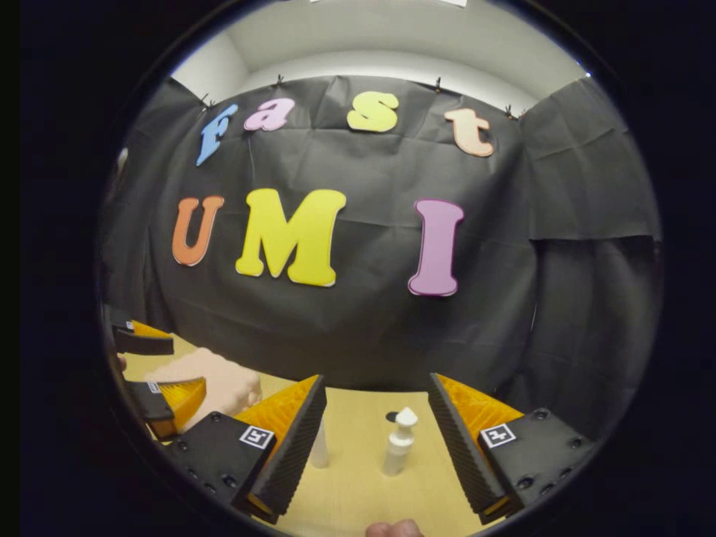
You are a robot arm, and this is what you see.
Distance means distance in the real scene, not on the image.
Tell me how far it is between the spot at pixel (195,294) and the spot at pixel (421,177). 0.938 m
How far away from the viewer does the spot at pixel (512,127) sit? 0.793 m
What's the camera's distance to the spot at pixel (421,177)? 0.750 m
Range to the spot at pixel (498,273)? 0.741 m
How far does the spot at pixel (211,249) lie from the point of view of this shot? 0.776 m
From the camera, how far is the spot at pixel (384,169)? 0.753 m
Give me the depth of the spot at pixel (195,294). 0.777 m
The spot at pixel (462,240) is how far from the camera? 0.727 m
